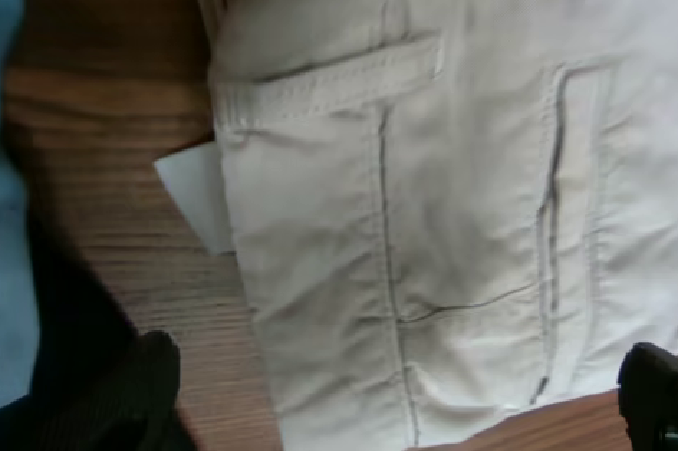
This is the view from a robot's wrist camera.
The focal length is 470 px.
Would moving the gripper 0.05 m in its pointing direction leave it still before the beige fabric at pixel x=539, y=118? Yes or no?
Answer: Yes.
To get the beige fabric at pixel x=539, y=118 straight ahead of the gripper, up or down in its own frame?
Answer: Up.
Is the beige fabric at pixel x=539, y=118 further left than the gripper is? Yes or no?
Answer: No.
